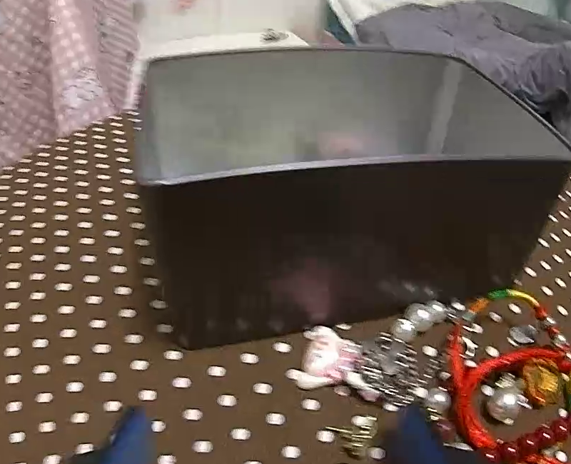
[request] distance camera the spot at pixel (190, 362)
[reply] 13.9 centimeters
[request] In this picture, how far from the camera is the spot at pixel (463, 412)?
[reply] 12.3 centimeters
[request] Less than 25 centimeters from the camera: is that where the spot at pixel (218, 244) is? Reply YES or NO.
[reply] YES
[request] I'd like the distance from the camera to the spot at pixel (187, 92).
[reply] 17.6 centimeters
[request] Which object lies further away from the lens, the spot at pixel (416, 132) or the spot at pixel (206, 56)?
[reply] The spot at pixel (416, 132)
